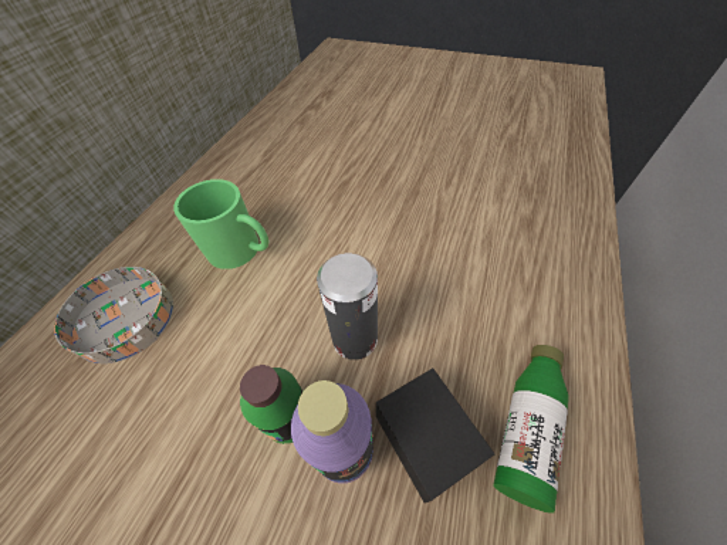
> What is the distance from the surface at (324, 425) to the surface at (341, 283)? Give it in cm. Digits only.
12
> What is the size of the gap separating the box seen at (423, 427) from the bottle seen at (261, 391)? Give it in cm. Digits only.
7
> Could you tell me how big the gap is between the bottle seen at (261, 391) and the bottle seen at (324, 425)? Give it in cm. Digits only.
1
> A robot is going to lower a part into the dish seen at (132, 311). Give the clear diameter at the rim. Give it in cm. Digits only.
12
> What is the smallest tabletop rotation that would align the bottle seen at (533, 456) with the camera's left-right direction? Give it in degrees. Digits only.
64
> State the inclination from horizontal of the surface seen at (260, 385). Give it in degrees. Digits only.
0
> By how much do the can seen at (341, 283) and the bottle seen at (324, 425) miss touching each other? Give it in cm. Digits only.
6
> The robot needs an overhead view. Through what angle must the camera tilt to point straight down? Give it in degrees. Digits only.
36
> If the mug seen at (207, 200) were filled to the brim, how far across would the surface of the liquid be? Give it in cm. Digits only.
7
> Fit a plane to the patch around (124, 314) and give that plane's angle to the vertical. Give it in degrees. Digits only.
90
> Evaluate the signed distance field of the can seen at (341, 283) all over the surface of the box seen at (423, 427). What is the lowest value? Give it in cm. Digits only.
6
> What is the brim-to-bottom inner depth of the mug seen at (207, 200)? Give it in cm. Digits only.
9
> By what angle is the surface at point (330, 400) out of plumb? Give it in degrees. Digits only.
90
